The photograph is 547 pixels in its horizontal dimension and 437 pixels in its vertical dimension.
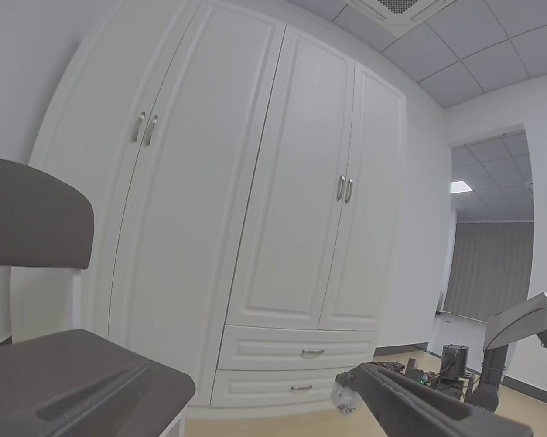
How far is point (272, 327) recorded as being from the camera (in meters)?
0.794

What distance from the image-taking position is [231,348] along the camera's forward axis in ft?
2.381

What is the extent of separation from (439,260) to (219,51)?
2.657 meters

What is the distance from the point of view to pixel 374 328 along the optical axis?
3.280 ft

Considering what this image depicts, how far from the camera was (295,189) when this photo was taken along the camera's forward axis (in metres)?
0.871

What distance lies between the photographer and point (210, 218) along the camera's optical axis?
73.9cm

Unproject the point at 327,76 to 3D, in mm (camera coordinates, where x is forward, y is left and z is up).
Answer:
(988, -261, 673)

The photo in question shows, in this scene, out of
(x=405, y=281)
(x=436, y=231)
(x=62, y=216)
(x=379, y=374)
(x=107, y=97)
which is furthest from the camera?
(x=436, y=231)

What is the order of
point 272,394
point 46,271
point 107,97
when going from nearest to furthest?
point 46,271
point 107,97
point 272,394

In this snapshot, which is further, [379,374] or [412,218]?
[412,218]

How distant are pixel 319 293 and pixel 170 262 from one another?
0.588 metres

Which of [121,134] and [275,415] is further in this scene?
[275,415]

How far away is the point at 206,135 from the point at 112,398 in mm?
807

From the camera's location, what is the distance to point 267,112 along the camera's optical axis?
85.2 centimetres

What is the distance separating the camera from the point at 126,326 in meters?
0.596

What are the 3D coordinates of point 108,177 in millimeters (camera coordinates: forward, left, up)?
(620, 521, 150)

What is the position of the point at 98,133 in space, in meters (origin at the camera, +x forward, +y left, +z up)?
(0.613, 0.566, 0.307)

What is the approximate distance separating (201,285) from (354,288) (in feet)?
2.179

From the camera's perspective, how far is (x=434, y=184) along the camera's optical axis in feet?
7.121

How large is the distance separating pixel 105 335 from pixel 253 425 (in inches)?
27.51

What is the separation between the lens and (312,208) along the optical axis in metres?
0.894

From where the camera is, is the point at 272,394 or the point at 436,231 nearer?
the point at 272,394

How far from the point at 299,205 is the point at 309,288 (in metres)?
0.330
